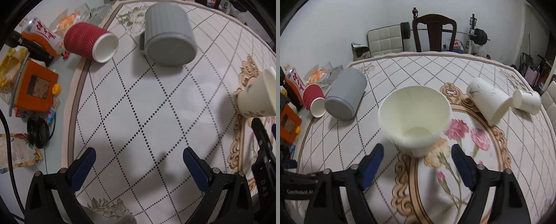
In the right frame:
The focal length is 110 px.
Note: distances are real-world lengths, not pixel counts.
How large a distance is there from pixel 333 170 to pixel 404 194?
0.475 feet

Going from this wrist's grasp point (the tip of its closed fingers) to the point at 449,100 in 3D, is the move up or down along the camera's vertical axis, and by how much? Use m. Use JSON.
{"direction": "up", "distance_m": 0.073}

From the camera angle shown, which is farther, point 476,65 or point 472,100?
point 476,65

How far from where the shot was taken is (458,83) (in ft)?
0.853

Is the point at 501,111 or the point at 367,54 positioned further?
the point at 367,54

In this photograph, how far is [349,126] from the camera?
196mm

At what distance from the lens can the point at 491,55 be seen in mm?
1693

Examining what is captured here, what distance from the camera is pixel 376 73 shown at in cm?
31.2

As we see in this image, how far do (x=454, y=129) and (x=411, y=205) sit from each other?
0.479ft

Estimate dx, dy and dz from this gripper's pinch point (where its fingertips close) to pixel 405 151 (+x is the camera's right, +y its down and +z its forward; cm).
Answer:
(-2.0, 1.9, 3.5)

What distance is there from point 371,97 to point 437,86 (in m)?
0.167

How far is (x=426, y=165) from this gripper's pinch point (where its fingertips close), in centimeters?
4.4

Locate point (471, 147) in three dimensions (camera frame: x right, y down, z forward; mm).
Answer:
(92, 51, 159)

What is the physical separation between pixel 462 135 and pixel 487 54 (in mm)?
2587

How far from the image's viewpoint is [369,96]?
0.816 ft

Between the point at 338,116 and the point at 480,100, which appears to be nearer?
the point at 480,100

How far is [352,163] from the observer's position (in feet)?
0.495

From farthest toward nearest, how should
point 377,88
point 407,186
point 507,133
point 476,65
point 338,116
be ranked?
point 476,65, point 377,88, point 338,116, point 507,133, point 407,186

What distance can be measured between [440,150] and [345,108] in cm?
18.9

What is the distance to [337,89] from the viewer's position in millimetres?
163

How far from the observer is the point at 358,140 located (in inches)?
7.00

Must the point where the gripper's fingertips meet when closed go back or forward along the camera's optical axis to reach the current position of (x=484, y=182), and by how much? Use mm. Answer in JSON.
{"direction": "back", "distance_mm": 77}

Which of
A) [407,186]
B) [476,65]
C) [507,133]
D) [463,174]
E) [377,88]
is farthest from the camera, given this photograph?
[476,65]

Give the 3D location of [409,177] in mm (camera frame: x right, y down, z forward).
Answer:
(-10, 90, 139)

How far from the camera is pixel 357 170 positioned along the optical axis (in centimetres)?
6.6

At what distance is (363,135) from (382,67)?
26.2 centimetres

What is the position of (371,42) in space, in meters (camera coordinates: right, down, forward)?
(-0.509, -0.836, 0.892)
